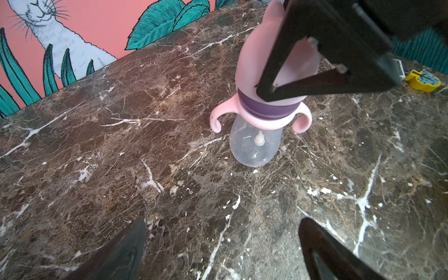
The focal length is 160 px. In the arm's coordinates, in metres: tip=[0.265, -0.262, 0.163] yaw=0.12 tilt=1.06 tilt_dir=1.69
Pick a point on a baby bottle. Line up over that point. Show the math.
Baby bottle: pixel (262, 119)
Spot straight below the gripper: (221, 237)
Gap right in the image: about 0.042 m
Gap up in the image: about 0.091 m
Image right, in the arm's axes = (cos(yaw), sin(yaw)) = (cos(0.12), sin(0.12)) = (0.993, 0.120)
Image up, in the arm's axes = (-sin(yaw), cos(yaw)) = (-0.120, 0.993)
Move = gap right * image right + gap up * image up = 0.042 * (0.993, 0.120) + 0.091 * (-0.120, 0.993) = (0.031, 0.095) m
Goal = tip + move = (0.265, -0.262) + (0.031, 0.095) = (0.296, -0.167) m
Length of the move = sqrt(0.031^2 + 0.095^2) = 0.100 m
Lined up before the move (within 0.02 m)? 0.100 >= 0.02, so no
